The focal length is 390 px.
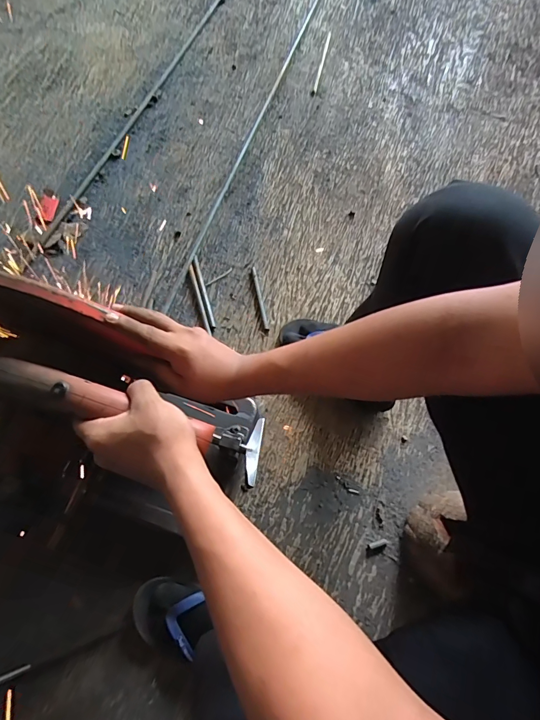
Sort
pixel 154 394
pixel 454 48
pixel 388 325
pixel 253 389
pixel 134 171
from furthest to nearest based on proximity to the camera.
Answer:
pixel 454 48, pixel 134 171, pixel 253 389, pixel 154 394, pixel 388 325

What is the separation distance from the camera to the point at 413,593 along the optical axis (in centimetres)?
65.5

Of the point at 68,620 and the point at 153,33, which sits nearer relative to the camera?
the point at 68,620

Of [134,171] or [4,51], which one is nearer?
[134,171]

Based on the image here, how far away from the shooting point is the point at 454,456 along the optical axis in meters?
0.48

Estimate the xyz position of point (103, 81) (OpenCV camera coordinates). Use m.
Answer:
(-0.456, -0.763, 1.065)

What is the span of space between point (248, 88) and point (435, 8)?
2.025 feet

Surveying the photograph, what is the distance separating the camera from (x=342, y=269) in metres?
0.87

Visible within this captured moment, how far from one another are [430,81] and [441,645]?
48.59 inches

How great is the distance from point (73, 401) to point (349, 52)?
1212 millimetres

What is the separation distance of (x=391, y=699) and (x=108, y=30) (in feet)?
5.17

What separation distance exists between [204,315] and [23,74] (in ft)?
3.04

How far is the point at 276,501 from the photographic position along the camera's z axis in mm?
711

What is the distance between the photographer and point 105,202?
0.93 metres

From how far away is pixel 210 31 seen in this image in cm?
112.1

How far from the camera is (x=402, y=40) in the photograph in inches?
42.78

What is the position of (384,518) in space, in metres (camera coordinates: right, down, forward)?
(0.206, 0.286, 0.698)

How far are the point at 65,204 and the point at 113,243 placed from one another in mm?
159

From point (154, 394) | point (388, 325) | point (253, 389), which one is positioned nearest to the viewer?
point (388, 325)

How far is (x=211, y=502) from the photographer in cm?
29.1

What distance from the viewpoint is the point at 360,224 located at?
90.0cm

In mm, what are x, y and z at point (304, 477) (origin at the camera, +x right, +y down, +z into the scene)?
(64, 220, 723)

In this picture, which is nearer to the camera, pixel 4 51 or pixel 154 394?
pixel 154 394
